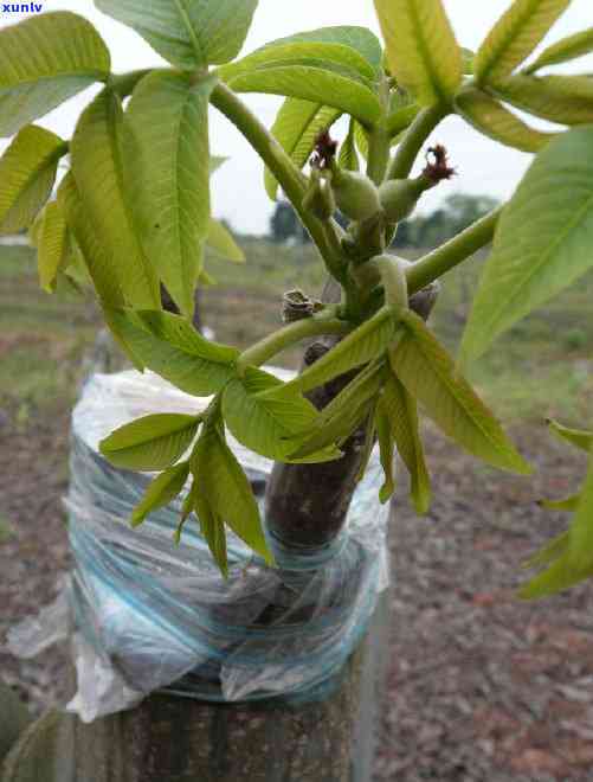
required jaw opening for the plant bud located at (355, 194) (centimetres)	1
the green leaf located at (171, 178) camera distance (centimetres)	27
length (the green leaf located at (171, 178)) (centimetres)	6
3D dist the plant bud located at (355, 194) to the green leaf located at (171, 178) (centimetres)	5
